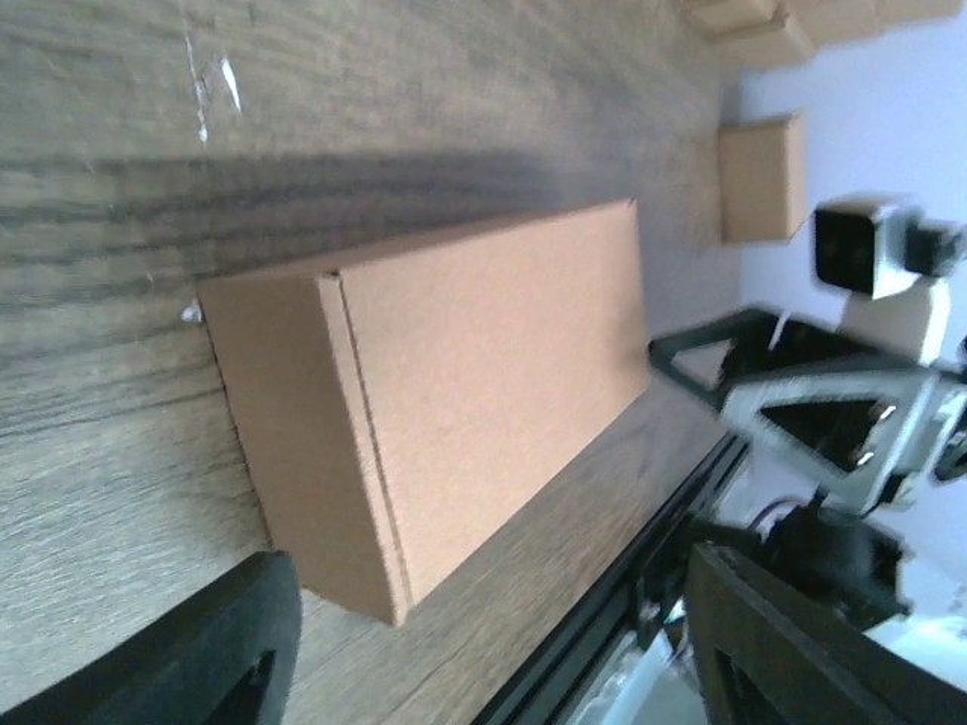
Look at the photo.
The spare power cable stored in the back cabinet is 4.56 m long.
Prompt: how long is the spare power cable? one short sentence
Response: The spare power cable is 4.56 m long.

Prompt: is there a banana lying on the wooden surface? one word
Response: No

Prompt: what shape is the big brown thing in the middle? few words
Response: rectangular box shape

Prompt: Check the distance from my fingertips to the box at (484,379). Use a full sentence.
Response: The box at (484,379) is located 0.087 meters from the end effector's fingertips.

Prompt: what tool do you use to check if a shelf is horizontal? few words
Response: a spirit level

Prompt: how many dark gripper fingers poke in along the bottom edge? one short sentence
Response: There are two dark gripper fingers at the bottom edge.

